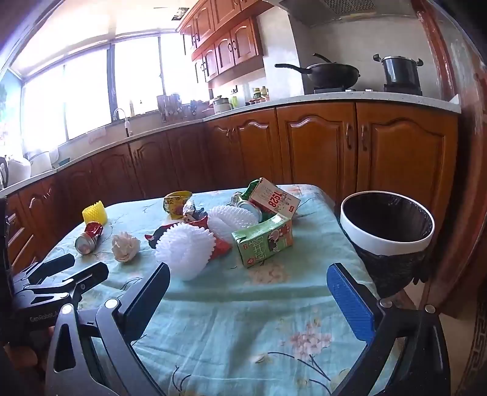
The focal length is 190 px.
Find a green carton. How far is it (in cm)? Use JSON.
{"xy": [257, 242], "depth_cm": 25.6}
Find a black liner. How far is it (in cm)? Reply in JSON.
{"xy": [388, 216], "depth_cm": 34.5}
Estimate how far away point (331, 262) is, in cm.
23.0
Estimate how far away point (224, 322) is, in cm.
17.9
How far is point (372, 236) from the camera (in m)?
0.225
